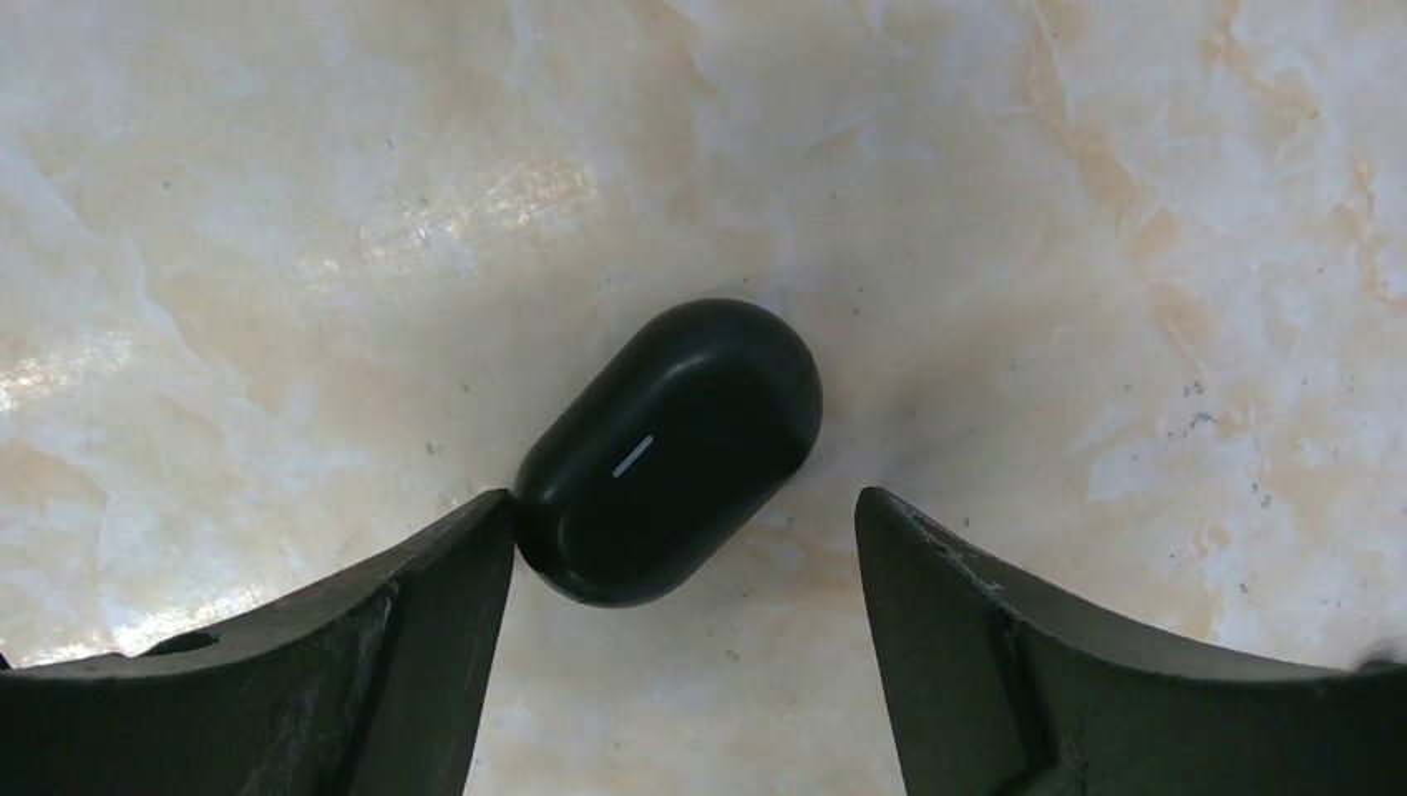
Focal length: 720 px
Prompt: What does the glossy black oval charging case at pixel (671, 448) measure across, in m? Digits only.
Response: 0.038

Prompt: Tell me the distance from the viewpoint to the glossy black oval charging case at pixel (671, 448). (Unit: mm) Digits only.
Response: 126

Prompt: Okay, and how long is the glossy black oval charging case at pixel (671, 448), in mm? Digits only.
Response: 64

